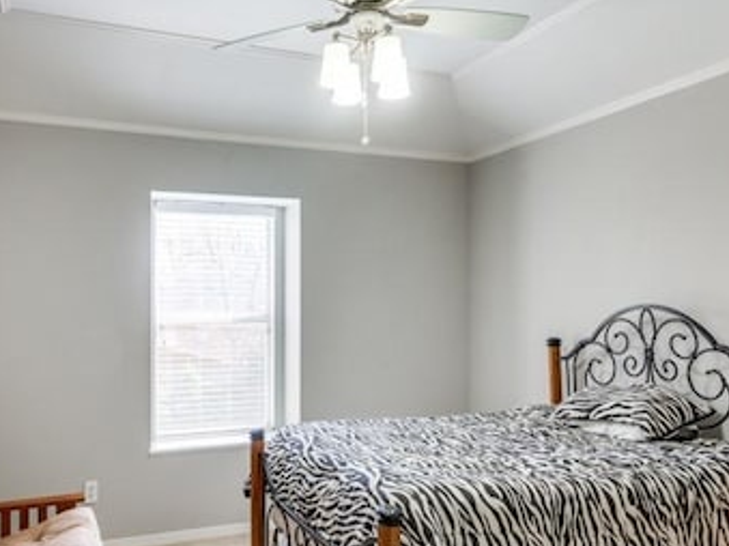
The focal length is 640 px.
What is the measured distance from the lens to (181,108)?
3.55 metres

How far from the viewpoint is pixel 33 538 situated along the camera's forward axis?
7.00ft

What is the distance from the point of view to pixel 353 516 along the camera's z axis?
1.94 meters

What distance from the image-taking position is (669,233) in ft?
11.1

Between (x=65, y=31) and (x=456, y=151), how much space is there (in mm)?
2564

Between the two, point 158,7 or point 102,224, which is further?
point 102,224

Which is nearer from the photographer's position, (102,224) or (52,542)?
(52,542)

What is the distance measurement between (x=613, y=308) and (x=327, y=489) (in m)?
2.10

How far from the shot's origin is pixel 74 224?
11.0ft

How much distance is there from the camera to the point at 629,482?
2215 mm

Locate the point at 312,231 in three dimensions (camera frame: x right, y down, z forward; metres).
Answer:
(-0.35, -0.25, 4.06)

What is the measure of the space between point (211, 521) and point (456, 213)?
261 cm

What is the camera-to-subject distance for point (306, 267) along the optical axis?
4.01m

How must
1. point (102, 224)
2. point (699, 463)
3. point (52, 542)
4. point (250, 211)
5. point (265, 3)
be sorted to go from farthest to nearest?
point (250, 211) > point (102, 224) > point (265, 3) > point (699, 463) > point (52, 542)

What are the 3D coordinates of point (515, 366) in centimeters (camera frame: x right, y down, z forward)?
(93, 62, 421)

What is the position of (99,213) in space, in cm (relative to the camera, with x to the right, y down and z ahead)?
(-147, -33, 343)

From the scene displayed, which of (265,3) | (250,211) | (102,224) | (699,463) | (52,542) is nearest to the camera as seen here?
(52,542)

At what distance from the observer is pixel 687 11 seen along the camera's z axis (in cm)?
303

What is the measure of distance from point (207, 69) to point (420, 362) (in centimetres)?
227

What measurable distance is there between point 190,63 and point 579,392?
8.60 feet

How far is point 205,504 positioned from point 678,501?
246 cm

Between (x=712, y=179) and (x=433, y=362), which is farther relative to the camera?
(x=433, y=362)

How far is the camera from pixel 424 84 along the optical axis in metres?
3.98
